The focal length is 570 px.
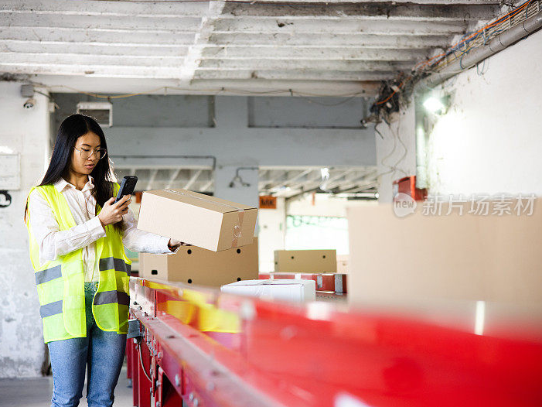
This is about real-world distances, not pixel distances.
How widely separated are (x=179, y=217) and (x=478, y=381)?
52.5 inches

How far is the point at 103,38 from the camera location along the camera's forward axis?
14.9ft

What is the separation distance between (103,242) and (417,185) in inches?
155

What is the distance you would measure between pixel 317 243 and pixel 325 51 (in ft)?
49.3

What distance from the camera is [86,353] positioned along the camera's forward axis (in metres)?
2.05

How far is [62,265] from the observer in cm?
205

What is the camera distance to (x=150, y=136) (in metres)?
6.83

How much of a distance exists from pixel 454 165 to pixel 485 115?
0.61 meters

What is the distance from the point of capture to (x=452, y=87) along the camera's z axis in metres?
4.99

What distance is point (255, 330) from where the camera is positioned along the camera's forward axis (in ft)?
4.17

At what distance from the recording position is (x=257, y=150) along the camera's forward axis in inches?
275

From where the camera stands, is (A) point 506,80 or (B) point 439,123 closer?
(A) point 506,80

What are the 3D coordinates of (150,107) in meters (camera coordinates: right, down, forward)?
(-1.47, -1.17, 6.91)

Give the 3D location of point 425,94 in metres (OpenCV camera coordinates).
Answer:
(1.47, -1.04, 5.47)

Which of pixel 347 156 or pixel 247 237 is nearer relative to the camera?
pixel 247 237

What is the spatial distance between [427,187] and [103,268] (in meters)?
4.02

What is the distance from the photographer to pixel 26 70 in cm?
531

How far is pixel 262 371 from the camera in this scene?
131 centimetres

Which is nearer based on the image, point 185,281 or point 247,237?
point 247,237

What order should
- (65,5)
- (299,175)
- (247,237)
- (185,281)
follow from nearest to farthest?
(247,237) < (185,281) < (65,5) < (299,175)

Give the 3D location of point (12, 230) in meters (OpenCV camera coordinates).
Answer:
(-2.50, 0.26, 5.45)

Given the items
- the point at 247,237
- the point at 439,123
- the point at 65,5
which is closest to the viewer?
the point at 247,237

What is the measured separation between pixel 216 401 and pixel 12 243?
4851 millimetres
